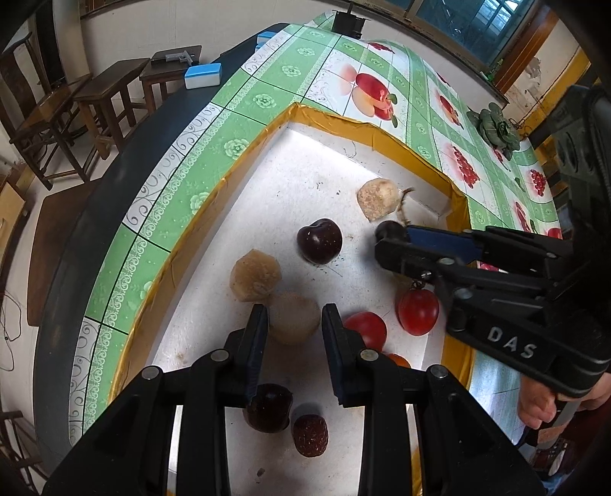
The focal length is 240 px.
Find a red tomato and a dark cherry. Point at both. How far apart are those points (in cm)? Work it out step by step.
Red tomato: pixel (367, 324), depth: about 12.9 cm
Dark cherry: pixel (319, 240), depth: about 14.0 cm
Difference across the image: about 5.7 cm
Depth difference = 14.0 - 12.9 = 1.1 cm
Distance = sqrt(difference across the image^2 + depth difference^2) = sqrt(5.7^2 + 1.1^2) = 5.8 cm
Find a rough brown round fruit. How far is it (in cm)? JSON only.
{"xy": [310, 434], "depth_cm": 10.3}
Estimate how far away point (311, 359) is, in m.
0.136
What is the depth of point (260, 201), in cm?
16.4
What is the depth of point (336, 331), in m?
0.095
